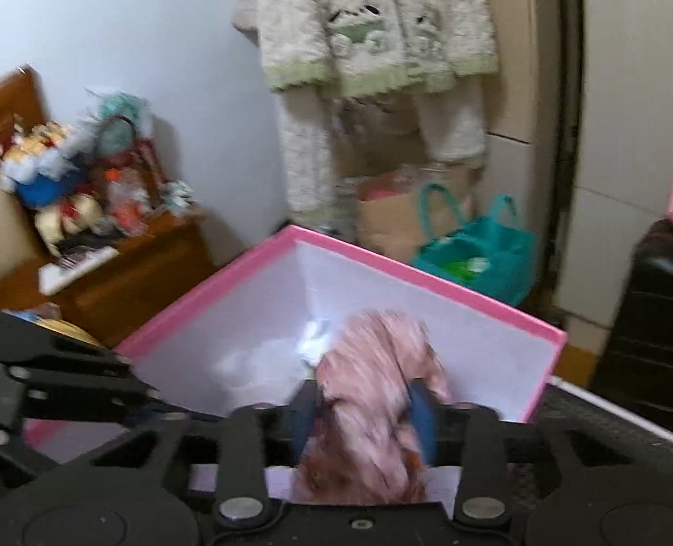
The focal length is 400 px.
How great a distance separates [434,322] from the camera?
9.78 inches

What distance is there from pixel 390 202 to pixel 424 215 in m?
0.091

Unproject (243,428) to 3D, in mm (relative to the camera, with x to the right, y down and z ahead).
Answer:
(-21, 34, 84)

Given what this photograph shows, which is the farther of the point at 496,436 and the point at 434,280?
the point at 434,280

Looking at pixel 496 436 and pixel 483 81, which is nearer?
pixel 496 436

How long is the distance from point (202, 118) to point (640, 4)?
4.149 feet

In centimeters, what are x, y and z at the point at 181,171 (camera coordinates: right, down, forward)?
(-52.3, -34.6, 128.8)

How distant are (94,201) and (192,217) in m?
0.305

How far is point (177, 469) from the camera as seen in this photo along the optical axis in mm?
68

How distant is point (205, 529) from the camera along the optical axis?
4.9cm

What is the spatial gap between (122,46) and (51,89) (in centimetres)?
24.9

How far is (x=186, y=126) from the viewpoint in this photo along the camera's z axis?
1228 millimetres

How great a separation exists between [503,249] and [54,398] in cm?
98.9

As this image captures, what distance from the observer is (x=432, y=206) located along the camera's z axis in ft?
3.349

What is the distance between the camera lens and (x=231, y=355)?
29.1 centimetres

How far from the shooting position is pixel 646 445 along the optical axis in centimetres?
21.6

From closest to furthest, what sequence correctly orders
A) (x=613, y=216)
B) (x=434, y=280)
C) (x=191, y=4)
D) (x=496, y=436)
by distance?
1. (x=496, y=436)
2. (x=434, y=280)
3. (x=613, y=216)
4. (x=191, y=4)

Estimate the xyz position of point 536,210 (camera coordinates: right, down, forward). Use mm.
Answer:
(579, -191, 1087)

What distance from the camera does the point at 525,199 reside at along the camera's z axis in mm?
1073

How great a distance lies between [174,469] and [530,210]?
119.1cm

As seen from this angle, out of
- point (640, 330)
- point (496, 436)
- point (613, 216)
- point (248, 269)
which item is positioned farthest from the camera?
point (613, 216)

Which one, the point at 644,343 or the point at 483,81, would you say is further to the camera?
the point at 483,81

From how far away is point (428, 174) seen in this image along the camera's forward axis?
1047 mm
